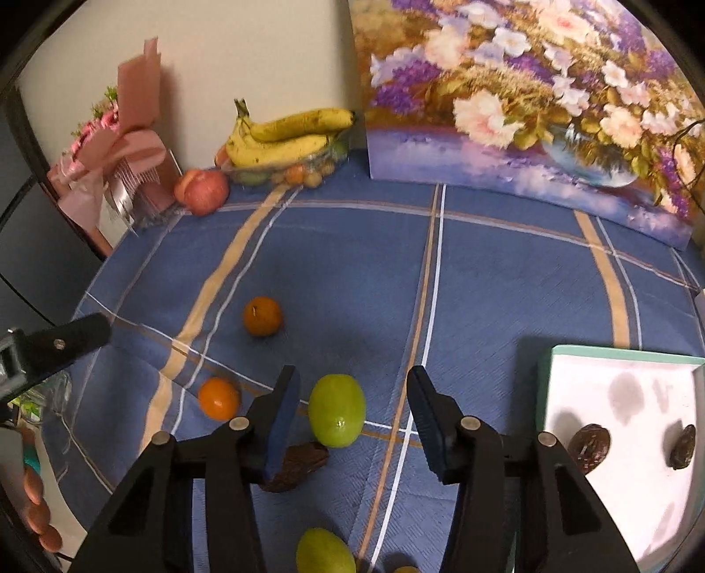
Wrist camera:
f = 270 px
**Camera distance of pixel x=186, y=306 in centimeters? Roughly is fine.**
27cm

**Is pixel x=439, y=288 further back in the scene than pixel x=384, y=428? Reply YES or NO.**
YES

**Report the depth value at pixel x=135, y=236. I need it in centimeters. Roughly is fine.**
42cm

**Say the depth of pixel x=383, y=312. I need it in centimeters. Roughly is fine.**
23cm

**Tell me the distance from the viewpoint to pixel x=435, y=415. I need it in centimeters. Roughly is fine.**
7cm

